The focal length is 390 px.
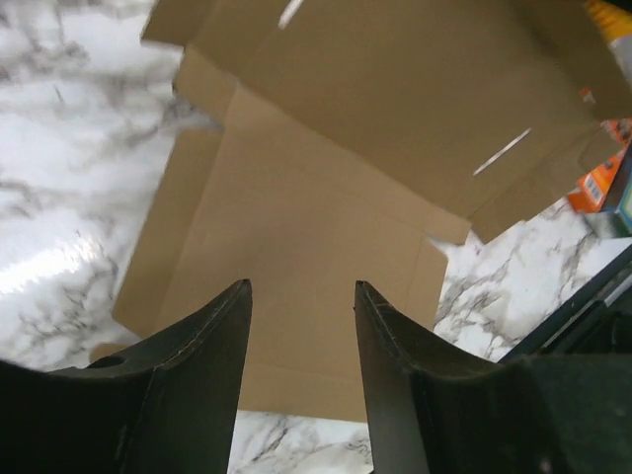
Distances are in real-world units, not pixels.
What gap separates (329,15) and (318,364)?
0.749 ft

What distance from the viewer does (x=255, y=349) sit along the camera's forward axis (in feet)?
0.87

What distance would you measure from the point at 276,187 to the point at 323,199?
40 millimetres

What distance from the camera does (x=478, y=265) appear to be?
378mm

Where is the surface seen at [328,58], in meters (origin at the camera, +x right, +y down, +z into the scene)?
(0.006, -0.112, 0.235)

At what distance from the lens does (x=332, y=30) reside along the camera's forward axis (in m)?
0.22

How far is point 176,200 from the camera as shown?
0.23 m

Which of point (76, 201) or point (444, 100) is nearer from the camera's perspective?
point (76, 201)

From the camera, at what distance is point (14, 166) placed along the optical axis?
21.6cm

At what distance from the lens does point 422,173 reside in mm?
317

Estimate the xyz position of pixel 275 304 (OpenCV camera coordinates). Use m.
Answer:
(-0.031, 0.044, 0.272)

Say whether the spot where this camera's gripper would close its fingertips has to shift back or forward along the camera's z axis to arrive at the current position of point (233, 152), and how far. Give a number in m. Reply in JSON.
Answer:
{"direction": "forward", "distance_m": 0.101}

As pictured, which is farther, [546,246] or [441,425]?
[546,246]

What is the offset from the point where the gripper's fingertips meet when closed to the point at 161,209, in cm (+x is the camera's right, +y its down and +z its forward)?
(-8.7, -3.8, 8.1)

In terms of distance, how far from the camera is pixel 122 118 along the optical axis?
244mm

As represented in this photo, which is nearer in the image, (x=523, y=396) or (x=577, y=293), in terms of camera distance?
(x=523, y=396)

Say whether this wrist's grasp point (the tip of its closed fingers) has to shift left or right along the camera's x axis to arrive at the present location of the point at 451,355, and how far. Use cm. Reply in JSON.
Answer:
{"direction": "right", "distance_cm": 3.3}

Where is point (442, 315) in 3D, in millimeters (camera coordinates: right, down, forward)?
(113, 67, 351)

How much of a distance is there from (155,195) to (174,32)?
88mm

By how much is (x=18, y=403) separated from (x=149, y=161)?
0.23 meters

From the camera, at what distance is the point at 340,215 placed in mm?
298

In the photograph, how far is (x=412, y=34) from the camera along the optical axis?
0.742 feet

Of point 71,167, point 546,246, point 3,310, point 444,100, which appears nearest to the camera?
point 3,310

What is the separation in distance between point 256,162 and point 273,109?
0.04m

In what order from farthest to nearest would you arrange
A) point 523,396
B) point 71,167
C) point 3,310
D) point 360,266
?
point 360,266 → point 71,167 → point 3,310 → point 523,396

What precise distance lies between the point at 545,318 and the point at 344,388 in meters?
0.26

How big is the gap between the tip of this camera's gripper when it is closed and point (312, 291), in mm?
138
